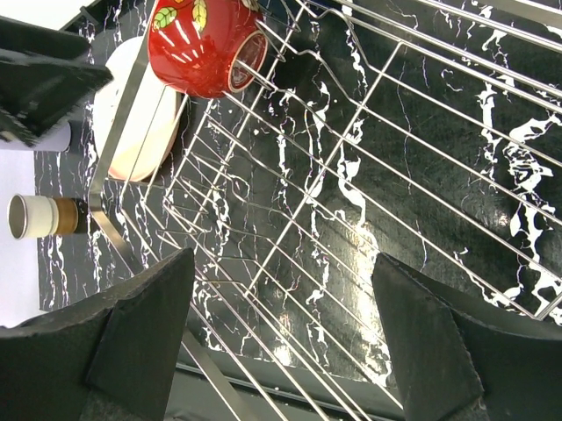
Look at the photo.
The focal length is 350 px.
Teleop check — nudging the hand 0.42 metres forward, would it still be short of the red leaf-patterned bowl at 199,39?
=> No.
In the photo, does the red leaf-patterned bowl at 199,39 appear to the left of the hand?
=> Yes.
